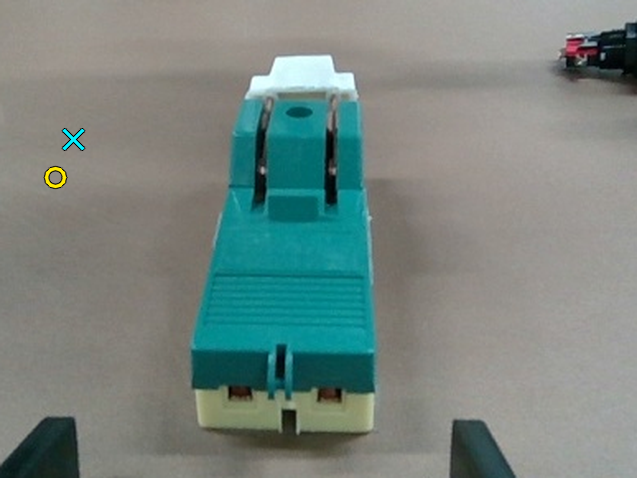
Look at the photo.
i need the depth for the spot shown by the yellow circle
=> 265 millimeters
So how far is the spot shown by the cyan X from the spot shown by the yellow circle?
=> 36 millimeters
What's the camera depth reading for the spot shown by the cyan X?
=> 294 millimeters
